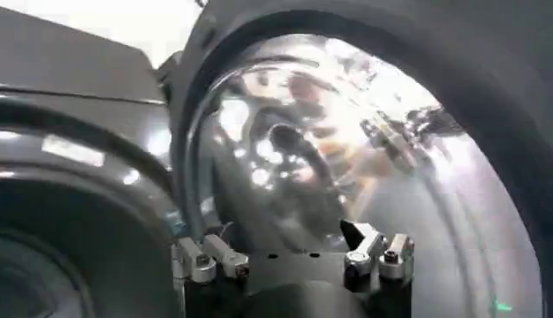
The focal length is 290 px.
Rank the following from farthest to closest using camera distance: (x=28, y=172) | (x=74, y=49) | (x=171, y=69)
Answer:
(x=171, y=69), (x=74, y=49), (x=28, y=172)

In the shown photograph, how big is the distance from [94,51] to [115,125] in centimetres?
15.2

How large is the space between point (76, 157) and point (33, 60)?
15.6 cm

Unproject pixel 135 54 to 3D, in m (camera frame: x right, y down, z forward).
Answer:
(-0.287, -0.217, 0.583)

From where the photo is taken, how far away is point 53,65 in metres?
0.428

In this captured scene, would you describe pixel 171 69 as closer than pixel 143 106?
No

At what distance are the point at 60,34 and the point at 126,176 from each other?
0.261 m

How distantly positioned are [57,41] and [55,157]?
0.207 meters

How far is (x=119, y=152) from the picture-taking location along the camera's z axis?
448 millimetres

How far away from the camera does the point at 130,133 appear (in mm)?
486

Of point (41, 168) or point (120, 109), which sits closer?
point (41, 168)

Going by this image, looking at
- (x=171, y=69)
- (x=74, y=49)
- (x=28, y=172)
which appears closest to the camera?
(x=28, y=172)

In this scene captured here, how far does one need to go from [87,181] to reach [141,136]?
123 mm

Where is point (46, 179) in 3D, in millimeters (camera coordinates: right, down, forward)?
(-300, 26, 372)

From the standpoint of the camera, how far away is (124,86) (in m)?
0.521

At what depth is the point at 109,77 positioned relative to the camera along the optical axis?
502 millimetres

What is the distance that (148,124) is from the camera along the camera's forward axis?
52.6 cm

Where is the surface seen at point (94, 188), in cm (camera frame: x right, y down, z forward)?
(-26.1, 4.3, 41.1)

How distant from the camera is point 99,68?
19.48 inches

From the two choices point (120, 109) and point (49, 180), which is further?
point (120, 109)

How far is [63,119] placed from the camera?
1.308 feet

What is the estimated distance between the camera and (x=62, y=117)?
398mm

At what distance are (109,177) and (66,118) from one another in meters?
0.101
